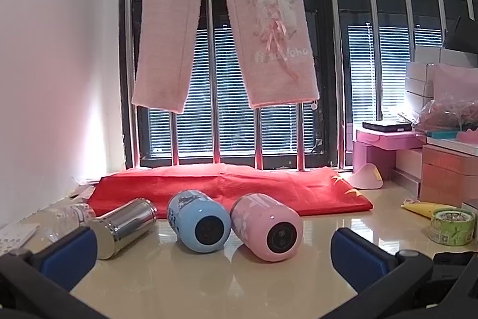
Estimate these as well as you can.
Prompt: The pink cup at (267, 228) less wide than 4 cm?
Response: nope

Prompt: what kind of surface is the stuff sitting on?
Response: It's a shiny, cream-coloured tabletop.

Prompt: Not the pixel distance, the real one: how far is the blue cup at (199, 220) from the tape roll at (451, 224)?
Response: 39.7 cm

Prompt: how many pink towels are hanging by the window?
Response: There are two pink towels hanging there.

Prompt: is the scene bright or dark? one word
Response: Bright

